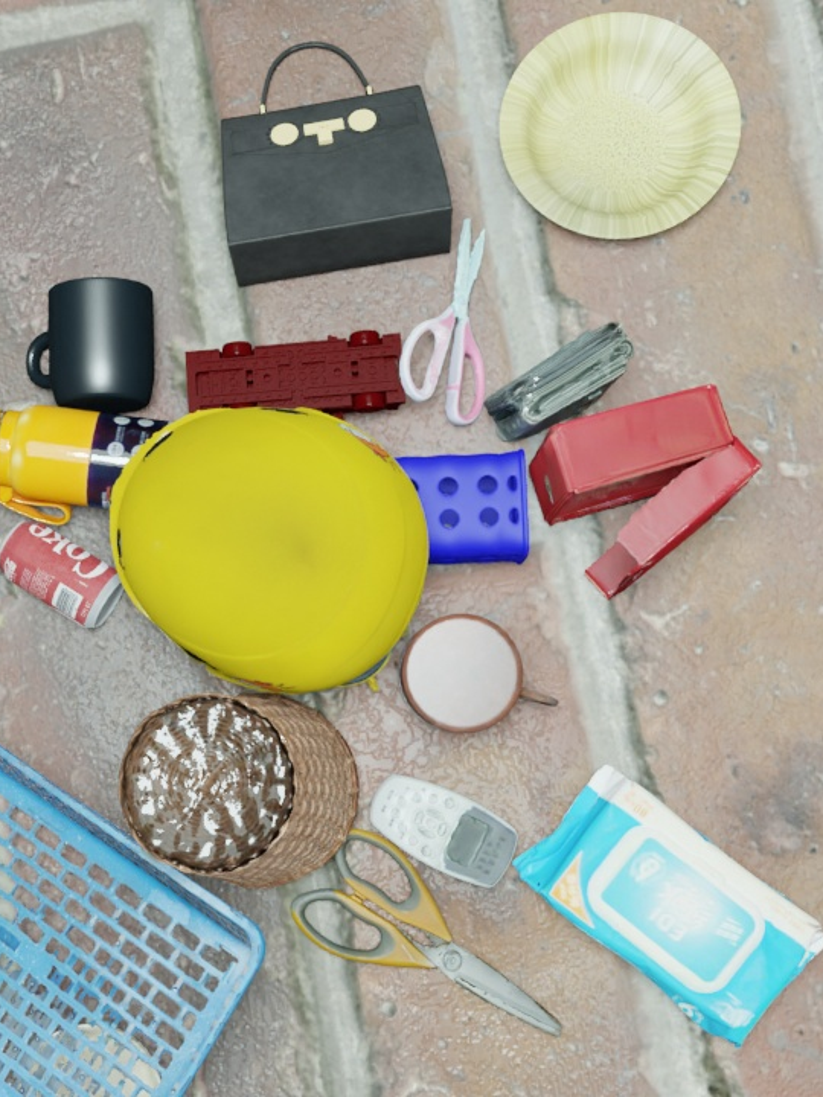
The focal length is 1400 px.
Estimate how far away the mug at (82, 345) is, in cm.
113.6
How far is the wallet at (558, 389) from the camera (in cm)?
105.9
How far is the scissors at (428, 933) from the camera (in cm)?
108.1
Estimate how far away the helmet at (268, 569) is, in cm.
97.5
